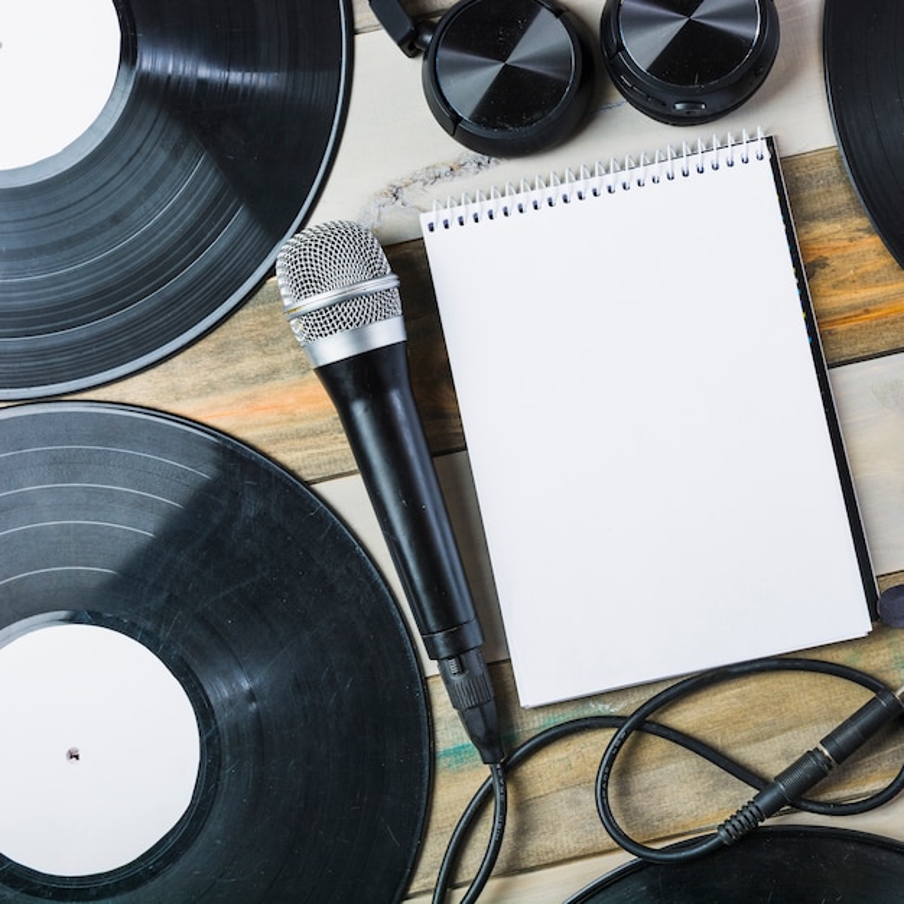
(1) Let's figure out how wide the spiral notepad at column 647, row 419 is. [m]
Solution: 0.154
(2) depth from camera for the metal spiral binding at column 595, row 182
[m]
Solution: 0.661
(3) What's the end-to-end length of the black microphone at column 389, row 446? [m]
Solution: 0.228
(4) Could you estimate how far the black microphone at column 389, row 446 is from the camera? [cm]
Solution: 62.9
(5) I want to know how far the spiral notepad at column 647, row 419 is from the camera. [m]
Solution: 0.662
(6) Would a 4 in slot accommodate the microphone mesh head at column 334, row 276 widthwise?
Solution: Yes.
